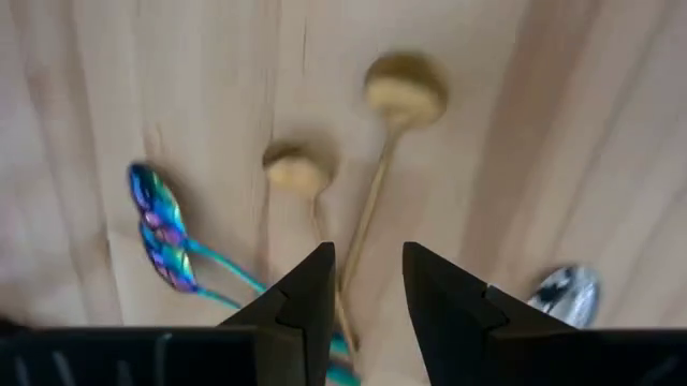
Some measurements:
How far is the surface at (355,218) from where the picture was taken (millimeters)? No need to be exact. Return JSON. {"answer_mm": 206}
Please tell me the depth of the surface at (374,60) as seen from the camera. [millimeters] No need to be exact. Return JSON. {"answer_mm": 168}
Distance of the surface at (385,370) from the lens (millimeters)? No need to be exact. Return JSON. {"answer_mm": 248}
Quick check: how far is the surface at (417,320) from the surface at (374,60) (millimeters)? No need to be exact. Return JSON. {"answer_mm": 124}
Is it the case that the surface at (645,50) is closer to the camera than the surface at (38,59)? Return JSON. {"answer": true}
